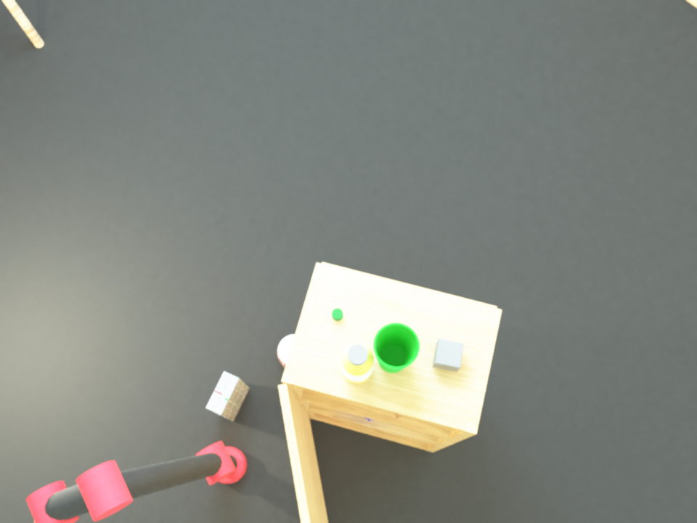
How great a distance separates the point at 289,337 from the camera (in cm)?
166.3

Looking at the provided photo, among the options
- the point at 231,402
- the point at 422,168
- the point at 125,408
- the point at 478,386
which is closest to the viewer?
the point at 478,386

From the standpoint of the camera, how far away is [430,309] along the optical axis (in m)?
1.15

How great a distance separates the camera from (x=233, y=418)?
168.6 centimetres

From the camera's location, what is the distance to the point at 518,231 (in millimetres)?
1857

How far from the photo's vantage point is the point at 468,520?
64.11 inches

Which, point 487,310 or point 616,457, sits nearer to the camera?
point 487,310

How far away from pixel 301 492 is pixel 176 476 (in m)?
0.33

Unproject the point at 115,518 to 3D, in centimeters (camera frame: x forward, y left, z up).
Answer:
(163.5, 55.8, -61.5)

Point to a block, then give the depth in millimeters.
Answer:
(448, 355), 1083 millimeters

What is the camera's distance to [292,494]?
1.65 m

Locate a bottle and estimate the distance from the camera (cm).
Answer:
(357, 362), 99.9 cm

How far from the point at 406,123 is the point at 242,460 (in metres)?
1.02

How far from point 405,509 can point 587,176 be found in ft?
3.35

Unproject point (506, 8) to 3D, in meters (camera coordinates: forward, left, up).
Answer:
(2.085, -0.483, 0.773)

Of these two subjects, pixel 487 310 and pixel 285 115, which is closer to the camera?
pixel 487 310

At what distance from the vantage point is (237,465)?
5.359ft

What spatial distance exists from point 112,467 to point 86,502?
62 mm

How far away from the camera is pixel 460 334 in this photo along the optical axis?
44.69 inches
